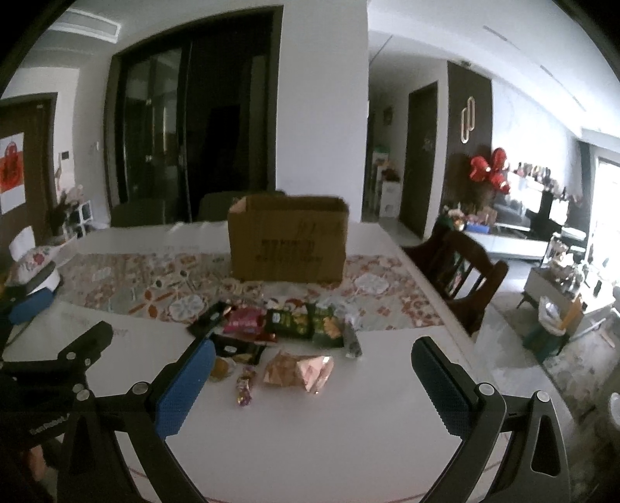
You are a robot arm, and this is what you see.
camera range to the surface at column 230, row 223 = 42.7cm
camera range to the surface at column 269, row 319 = 34.5cm
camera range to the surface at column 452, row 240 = 66.8cm
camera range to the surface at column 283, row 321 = 34.3cm
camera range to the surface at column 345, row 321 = 35.8cm
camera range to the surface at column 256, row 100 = 136.6cm
